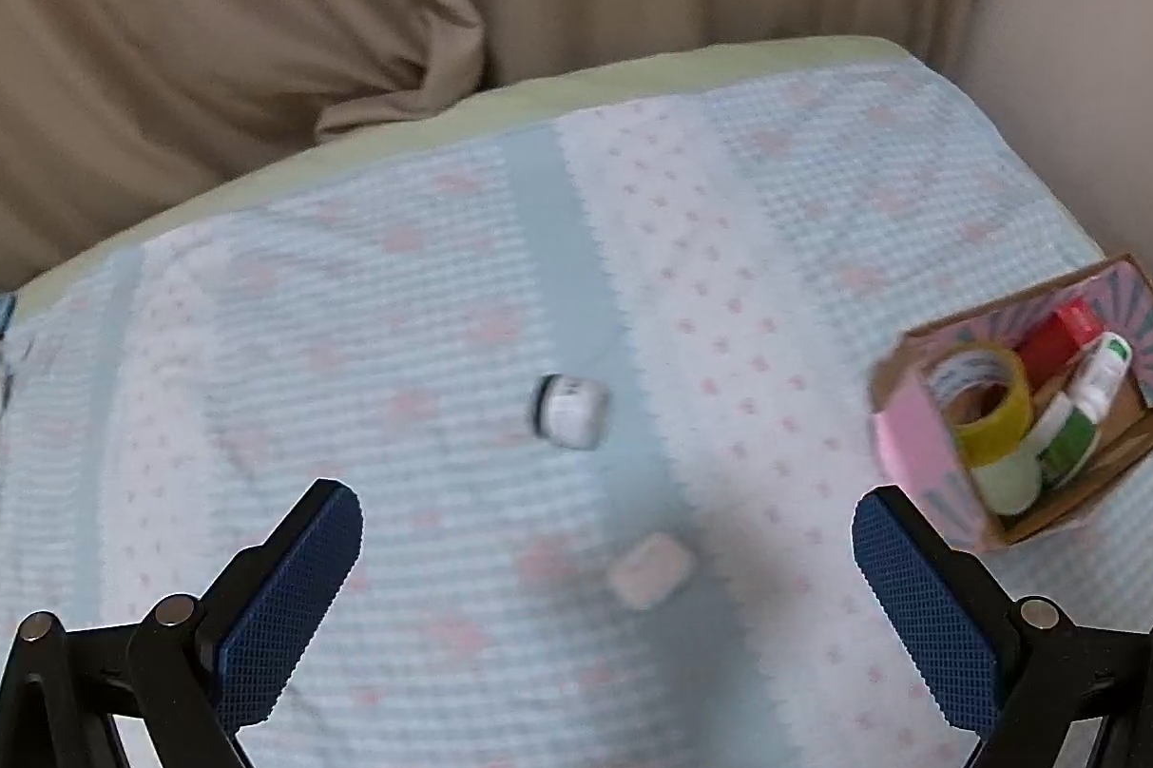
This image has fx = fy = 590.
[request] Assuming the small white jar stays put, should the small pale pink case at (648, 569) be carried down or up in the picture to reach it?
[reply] Up
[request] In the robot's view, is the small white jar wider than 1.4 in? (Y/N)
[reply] Y
